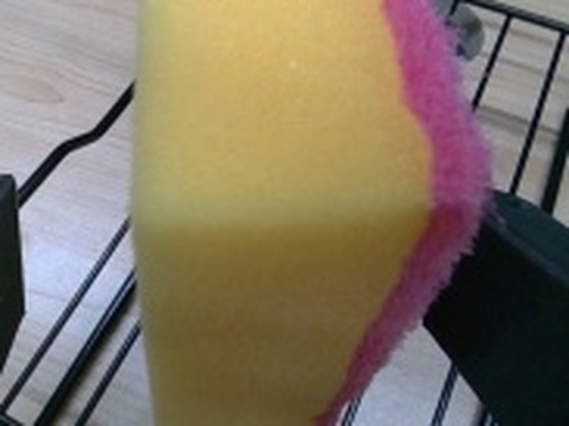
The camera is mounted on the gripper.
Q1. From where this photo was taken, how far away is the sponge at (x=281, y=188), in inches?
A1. Roughly 2.2 inches.

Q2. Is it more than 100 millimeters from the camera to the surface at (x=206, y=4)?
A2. No.

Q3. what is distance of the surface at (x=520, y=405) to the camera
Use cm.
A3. Roughly 8.9 centimeters.

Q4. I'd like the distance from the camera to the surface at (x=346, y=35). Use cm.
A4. Roughly 6.3 centimeters.

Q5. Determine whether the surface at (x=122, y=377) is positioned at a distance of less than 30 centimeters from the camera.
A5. Yes.

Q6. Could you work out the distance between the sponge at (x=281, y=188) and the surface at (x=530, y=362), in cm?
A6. Roughly 4.7 centimeters.

